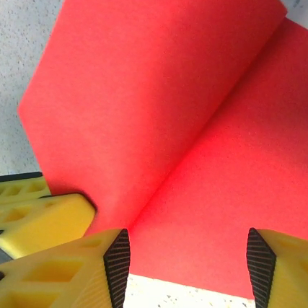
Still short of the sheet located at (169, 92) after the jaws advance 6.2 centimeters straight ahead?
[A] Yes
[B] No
[B] No
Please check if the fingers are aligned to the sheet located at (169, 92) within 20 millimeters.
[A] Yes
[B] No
[B] No
